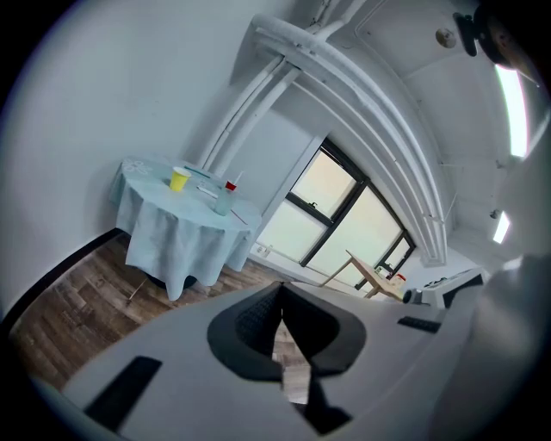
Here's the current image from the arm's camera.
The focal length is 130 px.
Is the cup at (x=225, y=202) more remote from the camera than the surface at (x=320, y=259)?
no
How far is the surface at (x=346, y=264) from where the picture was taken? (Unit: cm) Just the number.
168.7
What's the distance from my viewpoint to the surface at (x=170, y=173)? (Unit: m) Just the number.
0.507
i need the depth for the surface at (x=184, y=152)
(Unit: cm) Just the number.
101.6
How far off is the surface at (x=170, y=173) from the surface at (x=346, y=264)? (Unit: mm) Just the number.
2110
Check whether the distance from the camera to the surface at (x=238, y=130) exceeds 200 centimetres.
no
